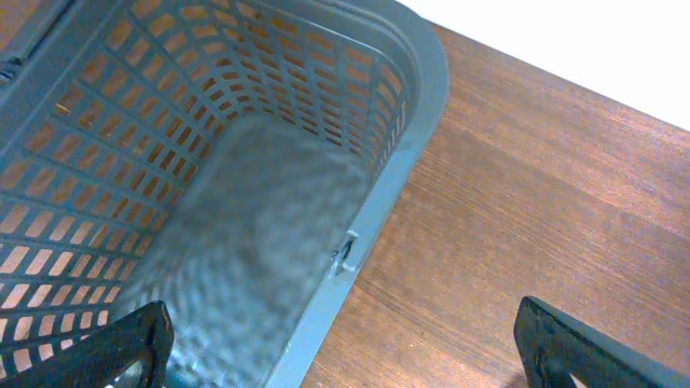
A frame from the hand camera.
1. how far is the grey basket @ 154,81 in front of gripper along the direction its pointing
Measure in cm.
roughly 28.4 cm
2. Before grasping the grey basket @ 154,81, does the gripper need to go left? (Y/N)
Y
